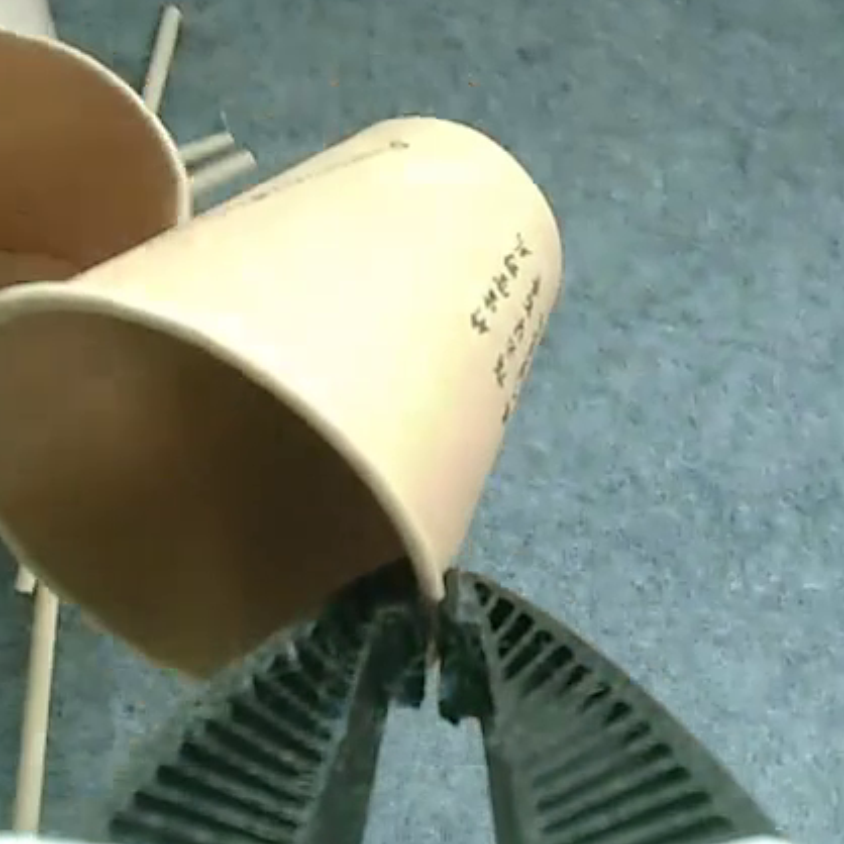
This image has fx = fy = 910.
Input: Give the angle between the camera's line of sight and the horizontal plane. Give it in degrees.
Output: 73
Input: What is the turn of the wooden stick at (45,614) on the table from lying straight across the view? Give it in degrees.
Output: 89
